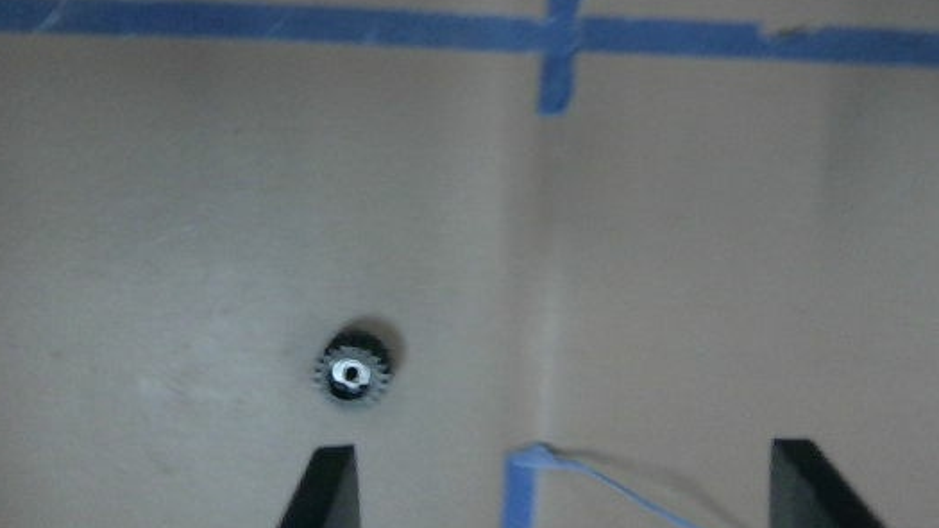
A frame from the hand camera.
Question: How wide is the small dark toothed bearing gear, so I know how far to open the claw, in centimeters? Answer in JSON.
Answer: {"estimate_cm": 2.1}

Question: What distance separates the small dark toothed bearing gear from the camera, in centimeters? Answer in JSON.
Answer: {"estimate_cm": 24.7}

